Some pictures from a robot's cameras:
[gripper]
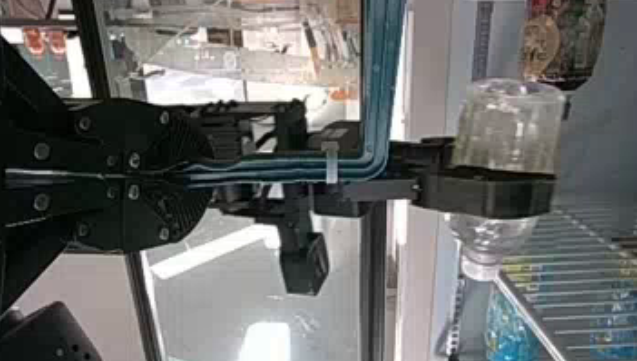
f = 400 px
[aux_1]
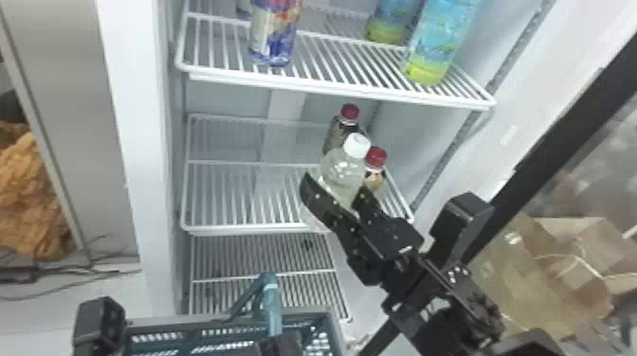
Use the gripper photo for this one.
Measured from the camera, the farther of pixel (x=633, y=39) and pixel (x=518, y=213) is pixel (x=633, y=39).
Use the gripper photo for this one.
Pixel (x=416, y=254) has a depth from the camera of 59.9 cm.
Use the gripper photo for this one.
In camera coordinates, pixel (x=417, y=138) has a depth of 54.3 cm.
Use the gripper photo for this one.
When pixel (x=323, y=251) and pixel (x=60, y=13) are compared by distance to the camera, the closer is pixel (x=323, y=251).
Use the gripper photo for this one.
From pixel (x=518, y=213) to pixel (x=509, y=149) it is 4.4 cm.
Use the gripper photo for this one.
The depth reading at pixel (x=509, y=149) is 25.2 cm.
